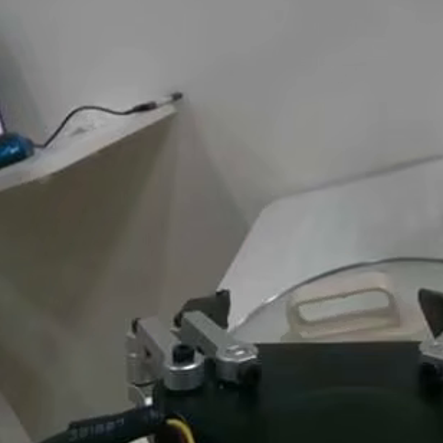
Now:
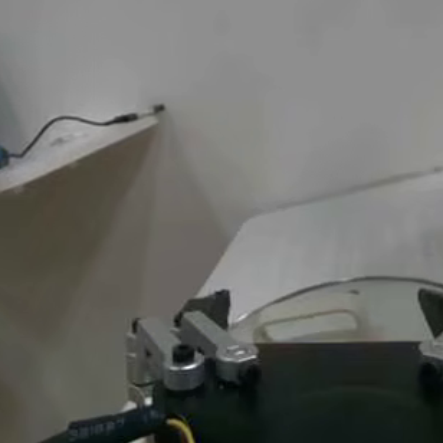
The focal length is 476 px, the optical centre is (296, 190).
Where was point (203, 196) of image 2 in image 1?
[221, 183]
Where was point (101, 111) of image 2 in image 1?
[120, 100]
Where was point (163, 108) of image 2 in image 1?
[181, 96]
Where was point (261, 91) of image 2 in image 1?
[277, 77]
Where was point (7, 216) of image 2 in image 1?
[29, 206]
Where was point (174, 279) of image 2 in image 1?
[194, 266]
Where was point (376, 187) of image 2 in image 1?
[393, 172]
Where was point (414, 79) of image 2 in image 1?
[431, 63]
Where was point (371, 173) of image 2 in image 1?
[389, 157]
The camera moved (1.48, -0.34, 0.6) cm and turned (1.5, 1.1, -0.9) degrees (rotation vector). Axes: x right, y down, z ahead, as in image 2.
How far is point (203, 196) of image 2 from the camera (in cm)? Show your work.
In image 1: (221, 183)
Lens distortion: small
With the camera's turn undone = (221, 183) rotated by (-1.5, -1.1, 0.9) degrees = (212, 194)
Disparity in x = 212 - 203 = 9 px, too small to triangulate
Depth by eye ≈ 81.4 cm
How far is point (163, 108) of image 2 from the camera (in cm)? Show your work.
In image 1: (181, 96)
Lens distortion: small
With the camera's turn undone = (181, 96) rotated by (-1.5, -1.1, 0.9) degrees = (173, 107)
Disparity in x = 173 - 163 = 10 px
Pixels from centre = 173 - 296 = -123 px
Depth = (focal length · move right - pixels from centre · move ahead) / disparity = (476 · 1.48 - (-123) · 0.6) / 10 = (704.48 - (-73.8)) / 10 = 778.28 / 10 = 77.8 cm
